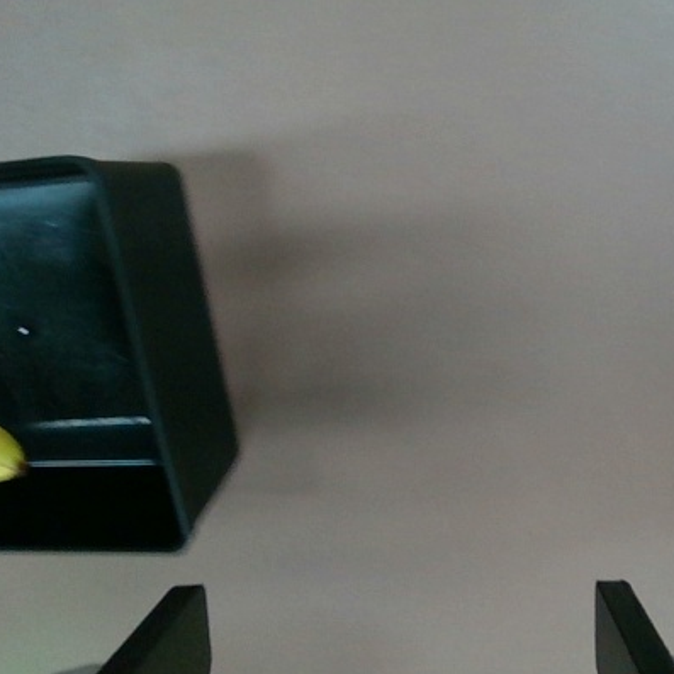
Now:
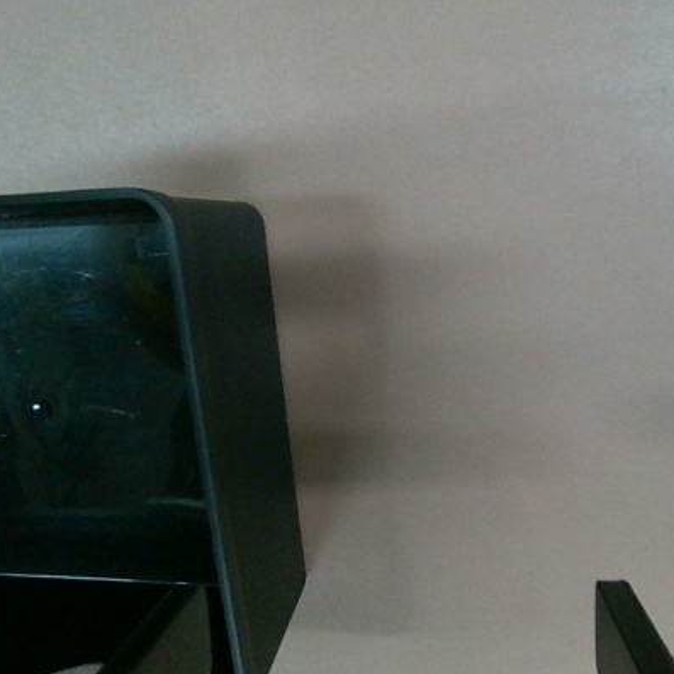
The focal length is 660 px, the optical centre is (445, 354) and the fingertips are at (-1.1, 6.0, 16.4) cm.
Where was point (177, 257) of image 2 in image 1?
[106, 206]
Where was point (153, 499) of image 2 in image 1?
[118, 402]
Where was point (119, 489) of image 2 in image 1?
[89, 391]
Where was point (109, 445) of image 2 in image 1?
[82, 358]
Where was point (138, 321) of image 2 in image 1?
[94, 259]
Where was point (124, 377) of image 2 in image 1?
[89, 304]
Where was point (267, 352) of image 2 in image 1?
[191, 284]
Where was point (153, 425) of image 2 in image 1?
[113, 340]
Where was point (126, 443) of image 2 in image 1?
[95, 356]
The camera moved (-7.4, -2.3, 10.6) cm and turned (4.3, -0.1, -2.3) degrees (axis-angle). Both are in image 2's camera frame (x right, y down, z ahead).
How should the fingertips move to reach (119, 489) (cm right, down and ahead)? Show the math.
In image 1: (89, 391)
Lens distortion: small
Without the rotation = (89, 391) rotated by (-4.3, 0.1, 2.3) degrees = (86, 426)
Parallax in y = 426 - 489 = -63 px
Pixels from centre = 426 - 354 = 72 px
Depth = (focal length * move down - pixels from centre * move ahead) / parallax = (660 * (-2.3) - 72 * 10.6) / (-63) = (-1518 - 763.2) / (-63) = -2281.2 / (-63) = 36.2 cm
Right of the camera ≈ -18.1 cm
Down from the camera ≈ 7.5 cm
Offset = (right, down, depth) - fingertips = (-18.1, 7.5, 36.2) - (-1.1, 6.0, 16.4) = (-17.0, 1.5, 19.8) cm
If I closed now, would that point be between the fingertips? no
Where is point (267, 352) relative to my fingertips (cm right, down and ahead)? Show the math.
In image 1: (191, 284)
Lens distortion: small
Without the rotation = (191, 284) rotated by (-4.3, 0.1, 2.3) degrees = (196, 324)
Parallax in x = 196 - 267 = -71 px
Pixels from centre = 196 - 445 = -249 px
Depth = (focal length * move right - pixels from centre * move ahead) / parallax = (660 * (-7.4) - (-249) * 10.6) / (-71) = (-4884 - (-2639.4)) / (-71) = -2244.6 / (-71) = 31.6 cm
Right of the camera = (x - centre x) * depth / focal length = (267 - 445) * 31.6 / 660 = -8.5 cm
Down from the camera = (y - centre y) * depth / focal length = (352 - 354) * 31.6 / 660 = -0.1 cm
Offset = (right, down, depth) - fingertips = (-8.5, -0.1, 31.6) - (-1.1, 6.0, 16.4) = (-7.4, -6.1, 15.2) cm
If I closed now, would that point be between the fingertips? no
